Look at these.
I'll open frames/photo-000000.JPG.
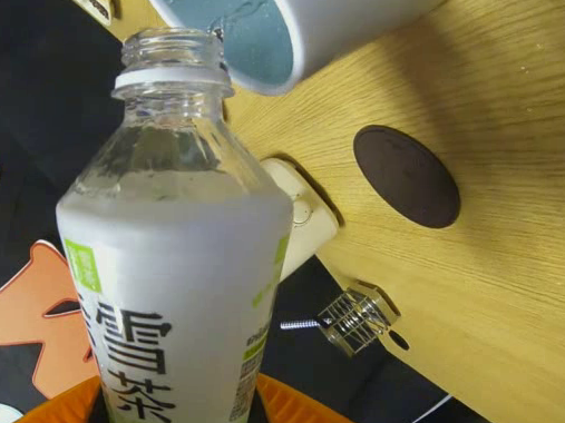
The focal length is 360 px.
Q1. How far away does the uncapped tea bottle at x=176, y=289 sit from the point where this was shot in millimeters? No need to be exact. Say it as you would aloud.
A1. Seventy-four millimetres.

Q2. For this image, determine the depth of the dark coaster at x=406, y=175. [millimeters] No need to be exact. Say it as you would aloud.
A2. Three hundred fifteen millimetres.

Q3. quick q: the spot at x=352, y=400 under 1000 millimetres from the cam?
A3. Yes.

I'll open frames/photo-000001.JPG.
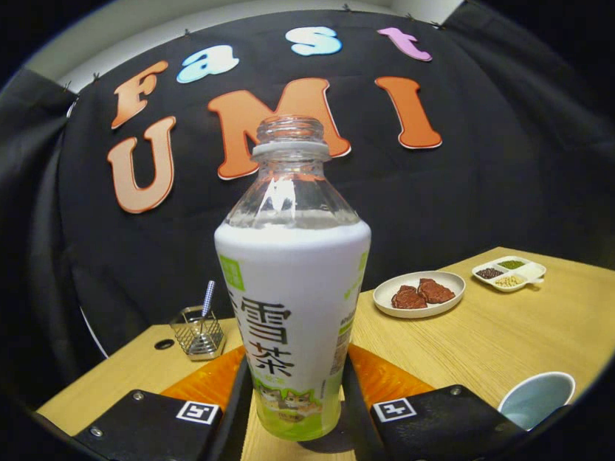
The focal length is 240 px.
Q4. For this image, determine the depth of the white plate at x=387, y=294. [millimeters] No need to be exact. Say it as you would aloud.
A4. Four hundred seventy-one millimetres.

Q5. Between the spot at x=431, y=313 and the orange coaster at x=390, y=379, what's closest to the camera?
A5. The orange coaster at x=390, y=379.

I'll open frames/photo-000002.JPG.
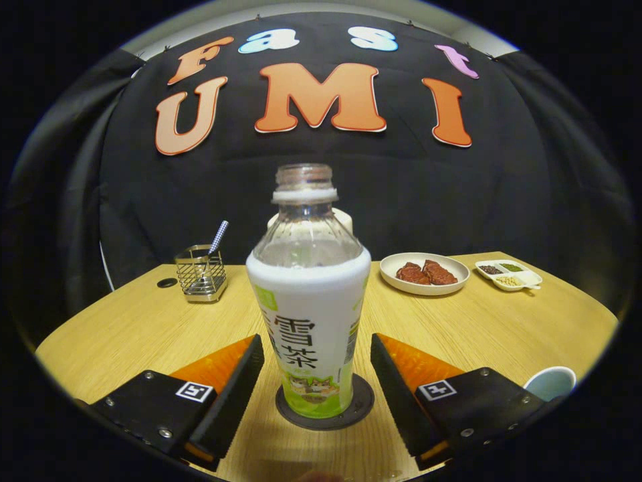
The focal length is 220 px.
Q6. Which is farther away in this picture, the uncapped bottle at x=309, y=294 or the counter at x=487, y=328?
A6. The counter.

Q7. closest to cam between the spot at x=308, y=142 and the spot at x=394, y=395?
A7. The spot at x=394, y=395.

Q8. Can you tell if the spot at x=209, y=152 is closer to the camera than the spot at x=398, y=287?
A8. No.

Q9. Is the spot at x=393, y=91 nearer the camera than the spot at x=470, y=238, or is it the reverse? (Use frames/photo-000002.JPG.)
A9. The spot at x=393, y=91.

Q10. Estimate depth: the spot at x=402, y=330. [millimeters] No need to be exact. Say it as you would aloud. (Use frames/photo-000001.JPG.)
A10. Three hundred thirty-three millimetres.

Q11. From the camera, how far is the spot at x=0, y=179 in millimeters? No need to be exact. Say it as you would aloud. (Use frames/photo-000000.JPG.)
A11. Five hundred thirty-one millimetres.

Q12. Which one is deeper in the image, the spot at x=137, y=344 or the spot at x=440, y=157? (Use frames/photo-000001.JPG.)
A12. The spot at x=440, y=157.

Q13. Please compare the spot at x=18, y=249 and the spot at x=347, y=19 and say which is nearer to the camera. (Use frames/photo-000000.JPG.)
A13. The spot at x=347, y=19.

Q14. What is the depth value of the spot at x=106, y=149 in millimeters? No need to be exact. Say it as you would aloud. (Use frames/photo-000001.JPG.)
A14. Five hundred sixty-six millimetres.

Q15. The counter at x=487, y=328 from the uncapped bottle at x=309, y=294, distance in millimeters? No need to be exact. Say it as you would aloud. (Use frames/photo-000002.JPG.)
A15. Three hundred twelve millimetres.

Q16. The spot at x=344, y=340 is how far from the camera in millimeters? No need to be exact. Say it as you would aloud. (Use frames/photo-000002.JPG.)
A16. Ninety-nine millimetres.

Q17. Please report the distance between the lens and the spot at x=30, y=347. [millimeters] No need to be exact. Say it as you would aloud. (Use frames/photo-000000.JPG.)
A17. Five hundred sixty-two millimetres.

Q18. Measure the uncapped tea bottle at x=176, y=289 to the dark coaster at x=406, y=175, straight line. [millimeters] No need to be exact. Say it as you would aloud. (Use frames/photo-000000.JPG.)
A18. Two hundred eighty-two millimetres.

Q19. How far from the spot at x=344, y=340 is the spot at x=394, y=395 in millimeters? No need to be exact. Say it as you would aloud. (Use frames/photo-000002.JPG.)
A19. Fifty millimetres.

